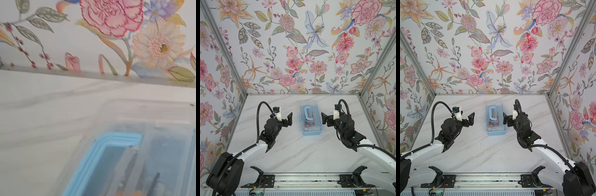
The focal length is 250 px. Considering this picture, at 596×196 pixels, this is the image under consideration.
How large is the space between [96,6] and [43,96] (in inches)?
9.17

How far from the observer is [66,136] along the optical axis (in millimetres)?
529

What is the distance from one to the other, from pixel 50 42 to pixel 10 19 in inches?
4.34

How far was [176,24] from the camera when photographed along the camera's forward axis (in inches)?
19.59

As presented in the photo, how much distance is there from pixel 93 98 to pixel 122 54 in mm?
125

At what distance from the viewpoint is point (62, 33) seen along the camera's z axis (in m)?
0.693

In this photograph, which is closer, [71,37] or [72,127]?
[72,127]

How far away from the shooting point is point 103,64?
2.237ft

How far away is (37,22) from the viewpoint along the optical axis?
0.719 metres

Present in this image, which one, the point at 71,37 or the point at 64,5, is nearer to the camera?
the point at 64,5

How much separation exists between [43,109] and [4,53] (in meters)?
0.326

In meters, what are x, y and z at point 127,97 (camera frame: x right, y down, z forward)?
(0.067, -0.001, 0.558)

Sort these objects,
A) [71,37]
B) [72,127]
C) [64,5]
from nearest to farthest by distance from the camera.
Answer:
[72,127], [64,5], [71,37]

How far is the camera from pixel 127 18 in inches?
22.02

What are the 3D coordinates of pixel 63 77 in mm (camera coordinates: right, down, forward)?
(-77, -47, 707)

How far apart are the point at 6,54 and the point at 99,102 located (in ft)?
1.336

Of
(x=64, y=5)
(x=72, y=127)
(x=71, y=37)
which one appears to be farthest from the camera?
(x=71, y=37)

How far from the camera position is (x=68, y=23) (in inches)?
26.06

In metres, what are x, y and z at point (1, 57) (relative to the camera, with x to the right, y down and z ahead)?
(-0.261, -0.111, 0.889)

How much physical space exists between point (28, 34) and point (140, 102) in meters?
0.383

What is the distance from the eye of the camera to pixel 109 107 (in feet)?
1.804

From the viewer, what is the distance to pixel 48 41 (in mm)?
742
